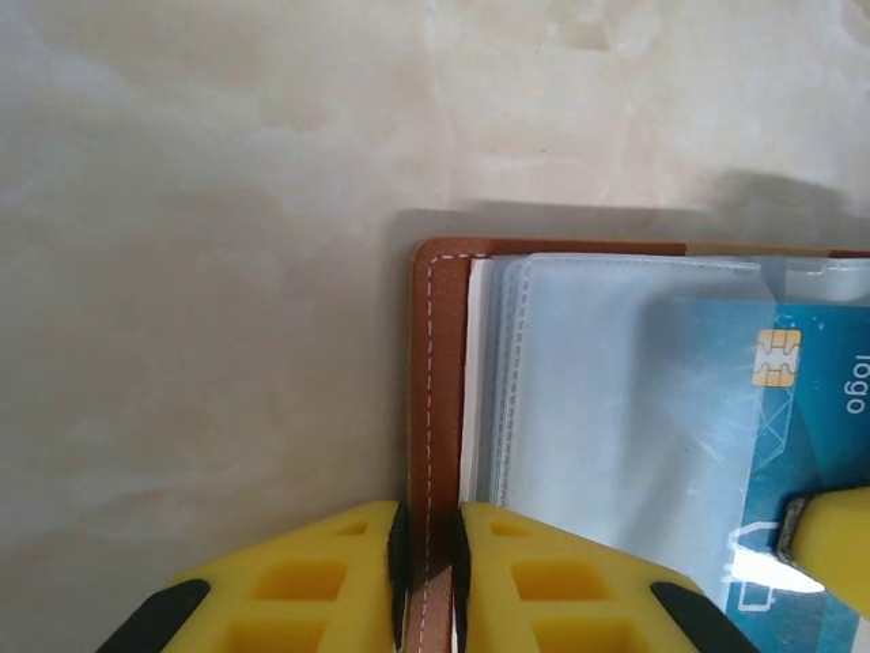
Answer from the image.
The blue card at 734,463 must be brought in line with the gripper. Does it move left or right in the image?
Left
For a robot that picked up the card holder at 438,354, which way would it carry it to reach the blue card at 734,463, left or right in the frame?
Right
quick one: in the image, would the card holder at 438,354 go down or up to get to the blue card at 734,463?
Down
